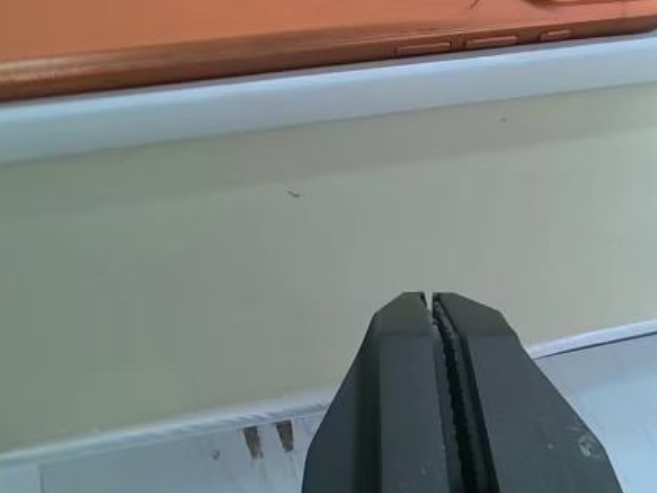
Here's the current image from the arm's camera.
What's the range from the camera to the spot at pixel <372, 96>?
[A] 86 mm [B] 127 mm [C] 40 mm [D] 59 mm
B

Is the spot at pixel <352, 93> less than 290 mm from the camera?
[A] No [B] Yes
B

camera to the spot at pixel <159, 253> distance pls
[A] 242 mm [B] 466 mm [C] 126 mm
C

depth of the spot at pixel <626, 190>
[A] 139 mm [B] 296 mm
A

